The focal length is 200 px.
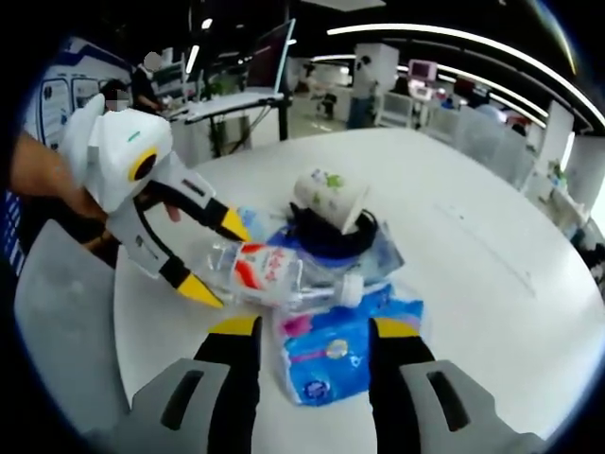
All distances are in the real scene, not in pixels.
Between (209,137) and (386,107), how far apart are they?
86.91 inches

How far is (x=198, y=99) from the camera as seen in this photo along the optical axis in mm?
974

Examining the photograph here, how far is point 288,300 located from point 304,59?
19.012 ft

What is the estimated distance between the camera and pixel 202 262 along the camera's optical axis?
0.760 feet

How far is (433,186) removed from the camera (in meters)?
0.400

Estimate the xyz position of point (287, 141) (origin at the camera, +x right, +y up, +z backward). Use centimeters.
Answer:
(-7.2, 26.8, -56.3)

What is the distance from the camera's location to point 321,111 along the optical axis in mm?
3823

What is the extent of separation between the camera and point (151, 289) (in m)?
0.194

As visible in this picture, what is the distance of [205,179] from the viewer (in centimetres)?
39.7

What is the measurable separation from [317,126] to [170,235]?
3636 mm

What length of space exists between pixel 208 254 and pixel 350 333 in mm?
202

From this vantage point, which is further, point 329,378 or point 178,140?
point 178,140

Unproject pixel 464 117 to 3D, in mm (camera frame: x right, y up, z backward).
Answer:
(840, 616, -729)

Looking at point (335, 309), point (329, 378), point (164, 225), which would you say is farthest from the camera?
point (164, 225)

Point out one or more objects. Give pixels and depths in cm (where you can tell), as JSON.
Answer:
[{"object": "black cable", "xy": [326, 236]}, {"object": "paper cup", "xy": [328, 199], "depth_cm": 23.1}, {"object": "blue tissue pack", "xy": [331, 355], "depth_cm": 13.6}]

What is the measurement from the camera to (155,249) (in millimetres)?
126

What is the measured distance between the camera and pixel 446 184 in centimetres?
41.5

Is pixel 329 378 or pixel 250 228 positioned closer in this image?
pixel 329 378
